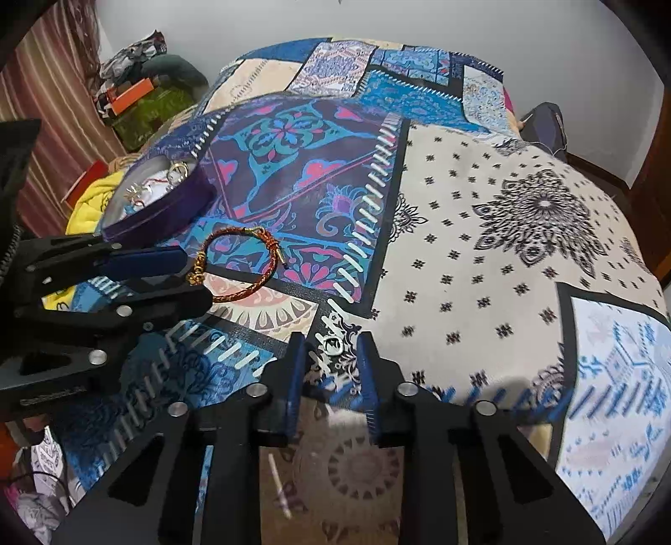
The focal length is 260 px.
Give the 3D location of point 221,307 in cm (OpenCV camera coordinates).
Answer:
(-6.1, 1.7, 14.1)

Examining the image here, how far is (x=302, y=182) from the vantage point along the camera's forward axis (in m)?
0.184

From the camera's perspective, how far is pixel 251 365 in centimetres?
12.4

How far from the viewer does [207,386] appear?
11.7cm

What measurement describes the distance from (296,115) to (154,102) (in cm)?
158.1

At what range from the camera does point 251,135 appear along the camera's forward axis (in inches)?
8.55

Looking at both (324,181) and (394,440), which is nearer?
(394,440)

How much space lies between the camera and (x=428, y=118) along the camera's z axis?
36.7cm

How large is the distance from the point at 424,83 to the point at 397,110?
17.1cm

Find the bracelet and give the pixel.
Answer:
(243, 264)

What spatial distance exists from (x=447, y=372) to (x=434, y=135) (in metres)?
0.188

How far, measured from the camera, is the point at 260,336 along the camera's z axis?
5.20 inches

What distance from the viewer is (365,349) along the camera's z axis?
10.2 centimetres

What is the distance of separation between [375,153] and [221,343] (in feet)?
0.563

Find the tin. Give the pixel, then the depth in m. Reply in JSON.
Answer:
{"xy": [159, 218], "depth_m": 0.163}

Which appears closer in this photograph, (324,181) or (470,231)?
(470,231)

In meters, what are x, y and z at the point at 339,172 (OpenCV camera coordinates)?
(0.009, -0.078, 0.182)

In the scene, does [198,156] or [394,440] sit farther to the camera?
[198,156]

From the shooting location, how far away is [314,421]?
103 millimetres
